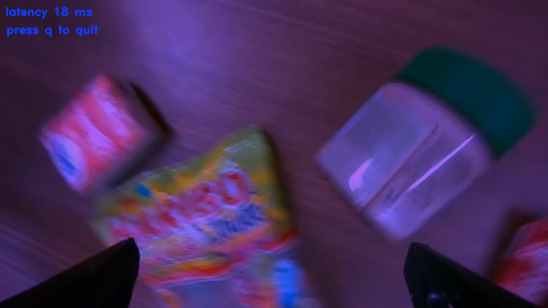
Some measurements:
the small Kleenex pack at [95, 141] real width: 7.7 centimetres
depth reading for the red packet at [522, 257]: 17.1 centimetres
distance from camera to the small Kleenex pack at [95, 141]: 19.0 centimetres
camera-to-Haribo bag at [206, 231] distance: 18.2 centimetres
